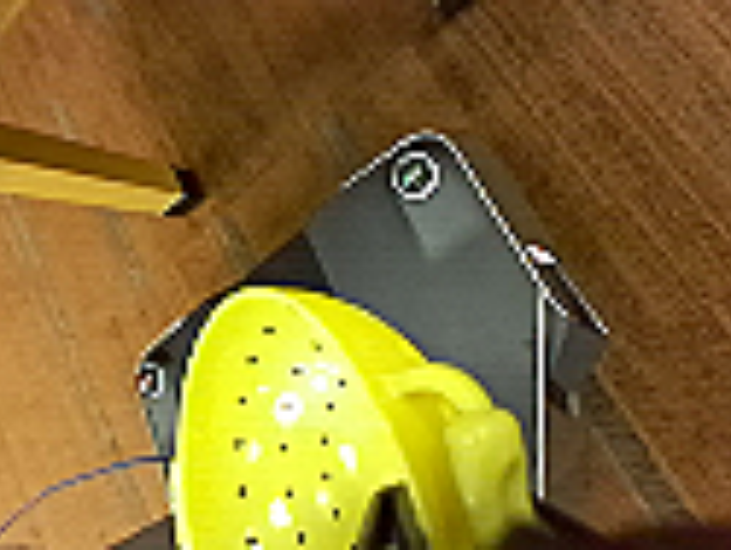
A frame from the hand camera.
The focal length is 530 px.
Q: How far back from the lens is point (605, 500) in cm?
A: roughly 77.8 cm
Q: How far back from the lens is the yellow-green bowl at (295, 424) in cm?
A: roughly 19.3 cm
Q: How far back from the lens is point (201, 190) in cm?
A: roughly 114.2 cm
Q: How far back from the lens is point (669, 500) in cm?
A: roughly 73.8 cm
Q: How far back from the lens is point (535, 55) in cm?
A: roughly 81.2 cm
